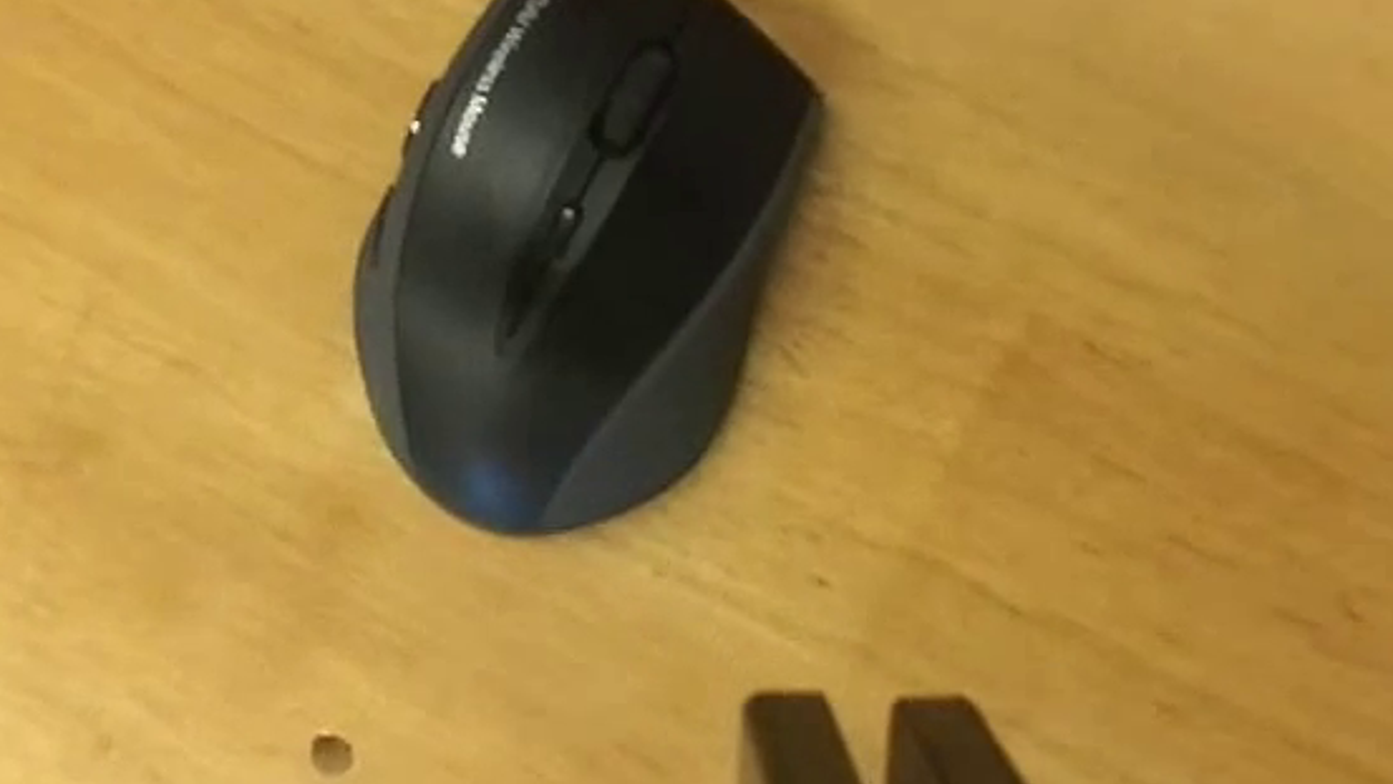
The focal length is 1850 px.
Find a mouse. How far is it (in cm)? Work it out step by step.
Position in the image: (613, 132)
Endpoints: (392, 184), (758, 305)
Apparent size = sqrt((758 - 392)**2 + (305 - 184)**2) = 385 px
Actual size ~ 6.7 cm
Depth = focal length * actual size / apparent size = 1850 * 6.7 / 385 = 32.2 cm
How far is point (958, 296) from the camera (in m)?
0.326
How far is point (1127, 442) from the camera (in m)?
0.329
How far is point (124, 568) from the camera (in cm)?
38.8
